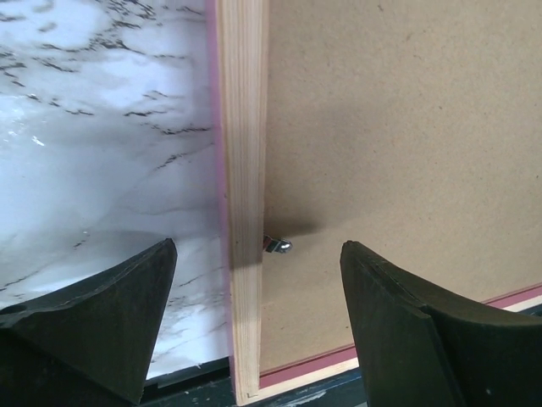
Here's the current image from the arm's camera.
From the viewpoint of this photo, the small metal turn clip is 16 centimeters away.
